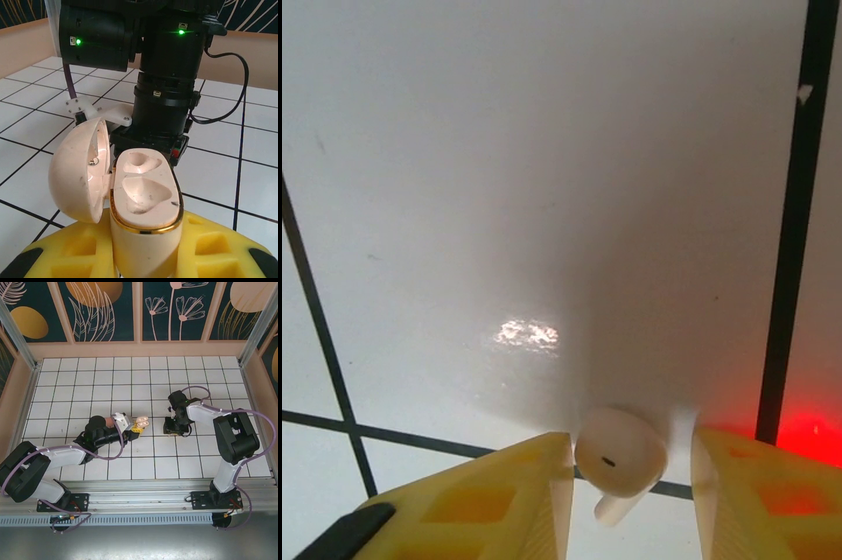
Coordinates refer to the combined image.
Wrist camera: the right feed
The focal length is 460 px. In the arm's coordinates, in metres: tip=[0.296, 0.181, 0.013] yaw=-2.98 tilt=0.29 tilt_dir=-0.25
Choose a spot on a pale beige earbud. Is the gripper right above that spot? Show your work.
Pale beige earbud: at (622, 452)
Going straight down, the gripper lands at: (631, 454)
Error right in the image ~ 0.000 m
Error up in the image ~ 0.006 m
Image right, in the arm's axes = (cos(yaw), sin(yaw)) = (cos(-2.98), sin(-2.98)) = (-0.987, -0.161)
Image up, in the arm's axes = (-sin(yaw), cos(yaw)) = (0.161, -0.987)
Move = error right * image right + error up * image up = 0.000 * (-0.987, -0.161) + 0.006 * (0.161, -0.987) = (0.001, -0.006) m
New position = tip + move = (0.296, 0.181) + (0.001, -0.006) = (0.297, 0.175) m
Distance to move = sqrt(0.001**2 + (-0.006)**2) = 0.006 m
Lined up (within 0.02 m)? 0.006 < 0.02, so yes
